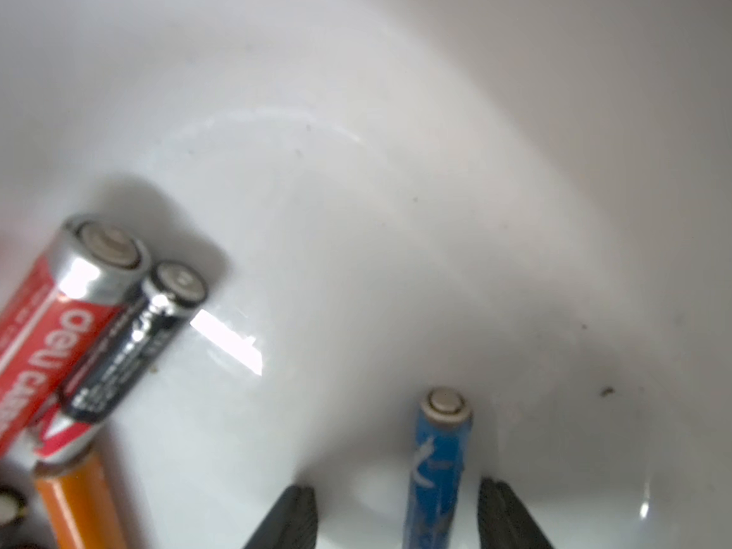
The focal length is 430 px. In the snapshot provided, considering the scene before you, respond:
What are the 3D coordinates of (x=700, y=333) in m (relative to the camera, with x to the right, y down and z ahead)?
(0.072, 0.012, 0.087)

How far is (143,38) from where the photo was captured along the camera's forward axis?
0.069 m

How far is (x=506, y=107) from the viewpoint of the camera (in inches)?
2.82

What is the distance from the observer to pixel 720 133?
0.074 meters

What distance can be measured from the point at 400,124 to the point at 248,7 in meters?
0.029

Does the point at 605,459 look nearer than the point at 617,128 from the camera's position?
No

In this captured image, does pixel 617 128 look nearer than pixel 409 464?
Yes

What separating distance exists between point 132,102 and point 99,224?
0.020m

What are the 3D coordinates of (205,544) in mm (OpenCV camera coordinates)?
(-37, 59, 104)

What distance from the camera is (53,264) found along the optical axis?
0.239ft

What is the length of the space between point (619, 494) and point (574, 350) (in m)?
0.041

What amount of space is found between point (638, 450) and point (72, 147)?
0.418ft

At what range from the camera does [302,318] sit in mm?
84

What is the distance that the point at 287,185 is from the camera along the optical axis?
76mm

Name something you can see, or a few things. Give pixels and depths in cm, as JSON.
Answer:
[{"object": "blue battery", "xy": [433, 490], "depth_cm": 8.5}, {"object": "storage box", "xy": [588, 181], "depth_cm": 7.6}]

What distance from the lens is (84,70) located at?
0.071 meters

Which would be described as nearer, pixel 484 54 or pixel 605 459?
pixel 484 54

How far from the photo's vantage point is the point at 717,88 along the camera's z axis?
0.071m
